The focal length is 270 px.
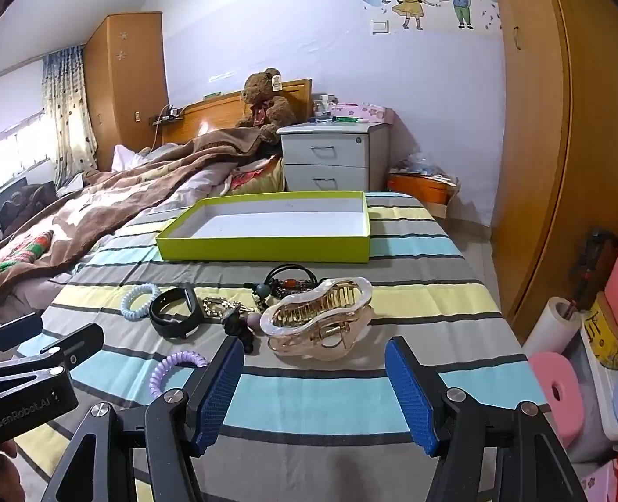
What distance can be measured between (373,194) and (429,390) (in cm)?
45.3

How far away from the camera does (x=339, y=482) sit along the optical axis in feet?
0.36

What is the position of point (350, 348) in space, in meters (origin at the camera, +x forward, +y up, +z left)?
(0.195, -0.074, -0.032)

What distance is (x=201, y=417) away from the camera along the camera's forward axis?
6.3 cm

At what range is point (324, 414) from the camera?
152mm

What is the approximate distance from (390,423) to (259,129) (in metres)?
1.38

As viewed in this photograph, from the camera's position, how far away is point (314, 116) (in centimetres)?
131.0

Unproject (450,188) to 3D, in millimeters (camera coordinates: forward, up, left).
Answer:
(1125, 308, -660)

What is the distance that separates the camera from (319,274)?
286 mm

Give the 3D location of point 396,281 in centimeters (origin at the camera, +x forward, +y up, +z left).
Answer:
(26.5, -3.0, -8.9)

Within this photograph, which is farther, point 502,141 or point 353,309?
point 502,141

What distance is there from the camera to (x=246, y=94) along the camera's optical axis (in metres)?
1.20

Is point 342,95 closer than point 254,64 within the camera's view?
Yes

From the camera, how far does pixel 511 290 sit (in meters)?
0.71

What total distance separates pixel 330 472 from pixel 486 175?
4.975 feet

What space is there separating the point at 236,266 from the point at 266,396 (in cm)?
17.7

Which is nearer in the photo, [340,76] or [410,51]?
[410,51]

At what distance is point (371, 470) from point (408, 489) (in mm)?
26

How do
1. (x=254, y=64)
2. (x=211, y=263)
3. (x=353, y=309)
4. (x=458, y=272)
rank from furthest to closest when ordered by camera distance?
(x=254, y=64)
(x=211, y=263)
(x=458, y=272)
(x=353, y=309)

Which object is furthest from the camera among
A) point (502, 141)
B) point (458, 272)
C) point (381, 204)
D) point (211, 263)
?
point (502, 141)

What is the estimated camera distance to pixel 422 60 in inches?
41.82

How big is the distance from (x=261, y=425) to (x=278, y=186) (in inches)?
44.49

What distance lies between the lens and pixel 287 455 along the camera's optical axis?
12.8cm
